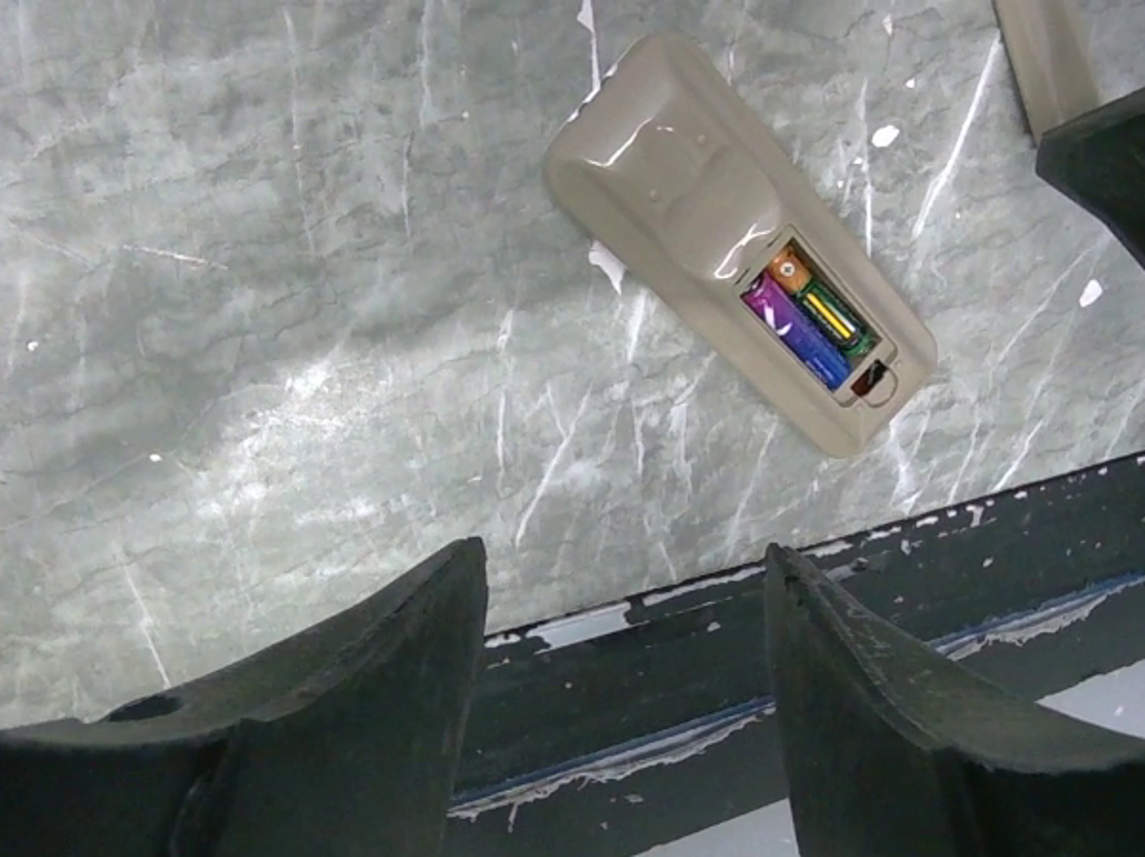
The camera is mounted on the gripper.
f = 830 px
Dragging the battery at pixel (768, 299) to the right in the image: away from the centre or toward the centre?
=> away from the centre
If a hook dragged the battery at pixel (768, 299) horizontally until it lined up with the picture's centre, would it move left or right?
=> left
